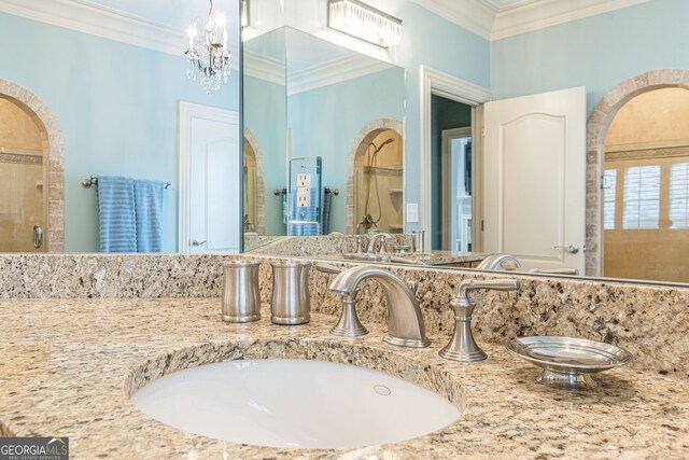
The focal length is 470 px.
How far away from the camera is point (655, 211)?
0.69m

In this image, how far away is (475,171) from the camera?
954 mm

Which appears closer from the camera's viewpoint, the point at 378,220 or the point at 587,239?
the point at 587,239

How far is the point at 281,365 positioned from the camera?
99 cm

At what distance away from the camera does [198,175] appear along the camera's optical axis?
1941mm

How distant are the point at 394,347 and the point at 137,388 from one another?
47 centimetres

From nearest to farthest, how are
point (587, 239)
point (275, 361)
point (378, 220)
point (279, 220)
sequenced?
point (587, 239) < point (275, 361) < point (378, 220) < point (279, 220)

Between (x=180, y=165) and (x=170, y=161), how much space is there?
0.13 feet

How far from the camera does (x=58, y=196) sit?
5.74 feet

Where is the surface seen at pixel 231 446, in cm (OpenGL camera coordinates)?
(-12, -23, -51)

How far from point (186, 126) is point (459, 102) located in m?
1.30

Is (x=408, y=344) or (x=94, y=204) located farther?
(x=94, y=204)

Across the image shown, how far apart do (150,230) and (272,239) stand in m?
0.57

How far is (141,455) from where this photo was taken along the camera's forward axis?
49cm

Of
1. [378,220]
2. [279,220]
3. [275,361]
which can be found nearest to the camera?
[275,361]

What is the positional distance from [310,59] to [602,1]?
37.2 inches

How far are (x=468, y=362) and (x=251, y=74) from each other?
141 cm

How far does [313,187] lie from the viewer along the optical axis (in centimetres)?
157

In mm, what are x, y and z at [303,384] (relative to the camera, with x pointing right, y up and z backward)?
(-84, -313, -964)

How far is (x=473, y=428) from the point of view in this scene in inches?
22.1

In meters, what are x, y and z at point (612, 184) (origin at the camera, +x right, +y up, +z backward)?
(0.42, 0.07, -0.74)

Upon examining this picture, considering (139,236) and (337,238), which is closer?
(337,238)

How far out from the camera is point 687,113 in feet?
2.21
